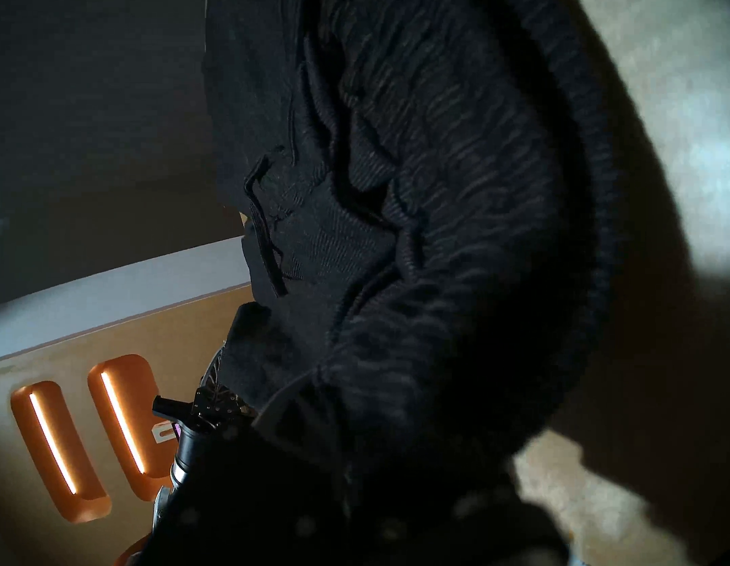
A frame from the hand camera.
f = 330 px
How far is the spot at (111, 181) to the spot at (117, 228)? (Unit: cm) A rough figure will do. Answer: Straight line: 31 centimetres.
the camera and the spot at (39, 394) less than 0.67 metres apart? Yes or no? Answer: No.
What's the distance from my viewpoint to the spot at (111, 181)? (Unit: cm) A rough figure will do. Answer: 168 centimetres.
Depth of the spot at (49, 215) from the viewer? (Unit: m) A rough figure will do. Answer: 1.68 metres or so.
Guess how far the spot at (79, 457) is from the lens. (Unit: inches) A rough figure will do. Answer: It's roughly 66 inches from the lens.
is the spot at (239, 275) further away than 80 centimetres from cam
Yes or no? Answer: Yes.
